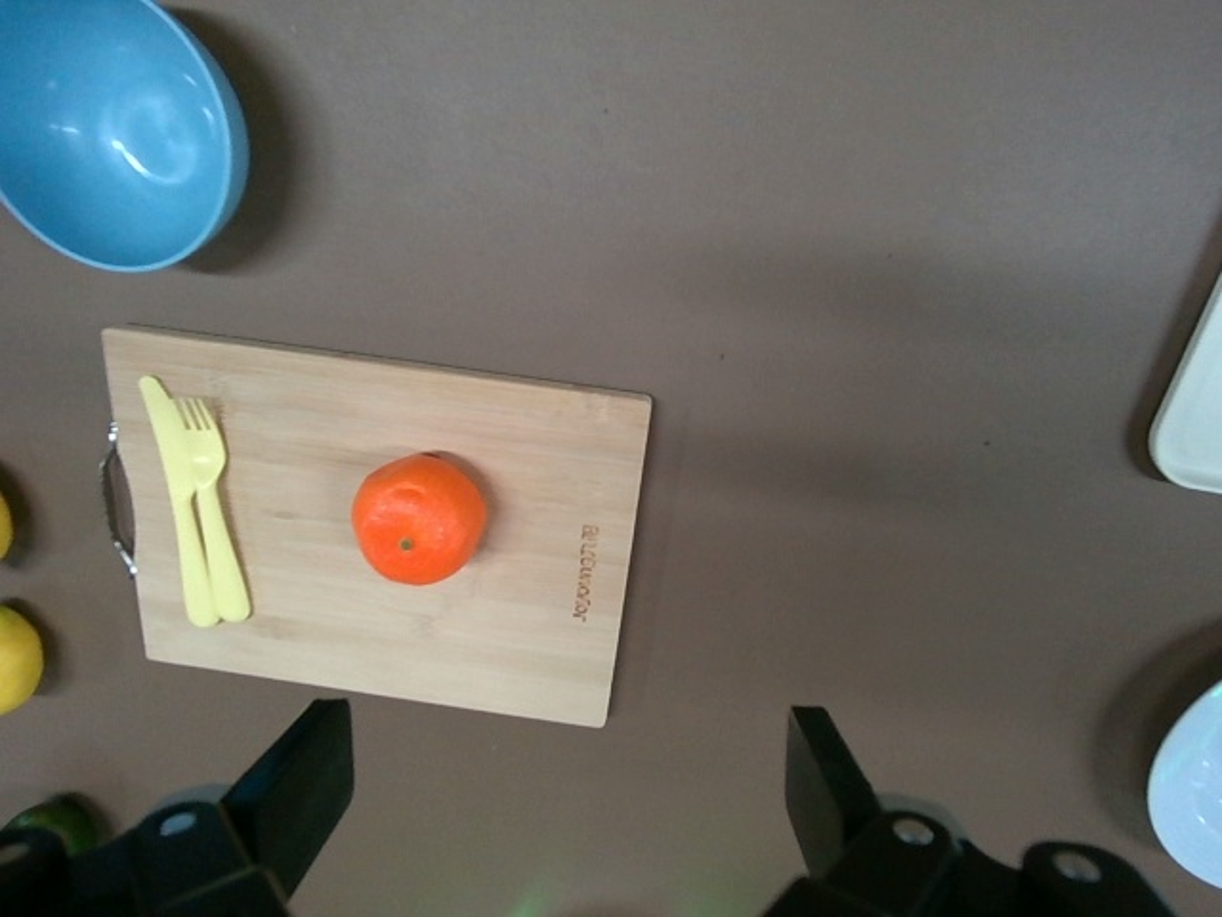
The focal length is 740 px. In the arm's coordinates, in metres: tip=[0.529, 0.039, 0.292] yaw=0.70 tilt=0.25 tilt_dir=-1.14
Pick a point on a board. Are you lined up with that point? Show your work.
Board: pixel (552, 478)
Spot straight below the gripper: (630, 416)
Error right in the picture ≈ -0.048 m
Error up in the picture ≈ -0.039 m
Picture right, in the arm's axes = (cos(yaw), sin(yaw)) = (cos(0.70), sin(0.70)) = (0.765, 0.644)
Picture up, in the arm's axes = (-sin(yaw), cos(yaw)) = (-0.644, 0.765)
Move = error right * picture right + error up * picture up = -0.048 * (0.765, 0.644) + (-0.039) * (-0.644, 0.765) = (-0.012, -0.061) m
Goal = tip + move = (0.529, 0.039) + (-0.012, -0.061) = (0.517, -0.022) m
Distance to move = sqrt((-0.012)^2 + (-0.061)^2) = 0.062 m
Lined up (within 0.02 m)? 0.062 >= 0.02, so no
